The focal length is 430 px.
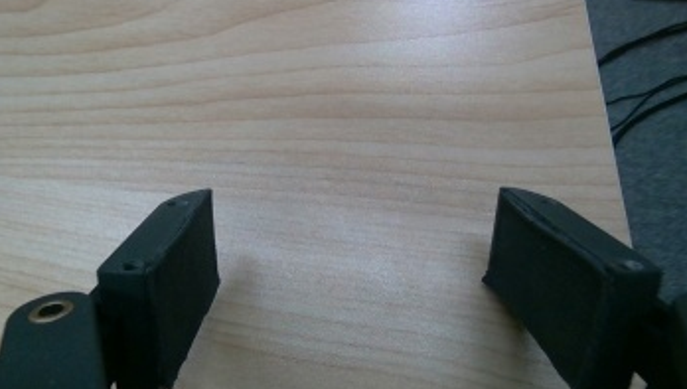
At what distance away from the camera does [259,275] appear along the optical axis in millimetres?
110

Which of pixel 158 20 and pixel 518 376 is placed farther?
pixel 158 20

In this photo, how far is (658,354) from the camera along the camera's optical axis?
64 mm

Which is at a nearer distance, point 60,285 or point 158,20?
point 60,285

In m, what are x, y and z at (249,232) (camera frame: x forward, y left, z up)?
(0.116, 0.026, -0.010)

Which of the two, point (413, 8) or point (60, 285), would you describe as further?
point (413, 8)

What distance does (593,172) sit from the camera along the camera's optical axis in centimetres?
12.1

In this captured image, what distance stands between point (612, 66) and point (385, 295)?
118.9 cm

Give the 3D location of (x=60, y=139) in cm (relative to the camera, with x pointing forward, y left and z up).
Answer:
(13.2, 9.1, 1.8)

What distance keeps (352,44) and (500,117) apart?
2.16 inches

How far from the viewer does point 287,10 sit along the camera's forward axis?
15.7 cm

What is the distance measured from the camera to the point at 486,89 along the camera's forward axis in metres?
0.136

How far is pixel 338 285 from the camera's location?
0.109 meters

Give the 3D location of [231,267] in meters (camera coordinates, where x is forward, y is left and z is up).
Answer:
(0.111, 0.029, -0.019)

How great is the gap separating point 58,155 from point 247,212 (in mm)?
66

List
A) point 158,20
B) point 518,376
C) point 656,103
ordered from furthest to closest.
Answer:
point 656,103, point 158,20, point 518,376

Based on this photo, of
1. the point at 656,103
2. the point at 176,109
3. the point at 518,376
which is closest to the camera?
the point at 518,376

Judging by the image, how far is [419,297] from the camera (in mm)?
107

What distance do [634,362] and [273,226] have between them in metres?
0.082

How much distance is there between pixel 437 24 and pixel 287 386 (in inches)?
4.89

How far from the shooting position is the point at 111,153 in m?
0.129

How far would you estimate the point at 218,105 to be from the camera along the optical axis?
0.448ft

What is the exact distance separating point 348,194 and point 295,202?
15mm
